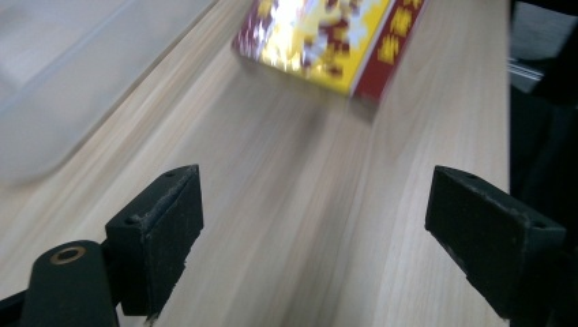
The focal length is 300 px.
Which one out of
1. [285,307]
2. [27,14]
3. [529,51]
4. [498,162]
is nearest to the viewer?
[285,307]

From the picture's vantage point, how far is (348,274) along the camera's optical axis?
0.142m

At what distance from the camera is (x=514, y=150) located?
254mm

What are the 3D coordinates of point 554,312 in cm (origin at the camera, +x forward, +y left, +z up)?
(6.2, -5.5, -3.1)

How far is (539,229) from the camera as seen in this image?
6.1cm

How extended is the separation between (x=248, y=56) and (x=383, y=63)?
49 mm

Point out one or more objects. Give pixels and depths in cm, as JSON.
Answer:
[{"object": "blurred box", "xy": [327, 41], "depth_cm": 10.5}]

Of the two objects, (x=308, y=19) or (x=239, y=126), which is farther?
(x=239, y=126)

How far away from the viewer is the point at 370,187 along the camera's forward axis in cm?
16.7

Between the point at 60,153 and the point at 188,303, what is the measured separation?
3.94 inches

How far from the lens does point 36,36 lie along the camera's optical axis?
8.00 inches

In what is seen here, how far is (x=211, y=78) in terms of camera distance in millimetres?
198

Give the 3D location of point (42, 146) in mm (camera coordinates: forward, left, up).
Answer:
(137, 115, 8)

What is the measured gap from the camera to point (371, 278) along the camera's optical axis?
0.142m

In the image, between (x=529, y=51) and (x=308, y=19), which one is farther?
(x=529, y=51)

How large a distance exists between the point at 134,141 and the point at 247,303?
0.360ft

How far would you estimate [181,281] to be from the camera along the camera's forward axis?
5.32 inches

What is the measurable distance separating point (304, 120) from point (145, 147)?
0.095 metres
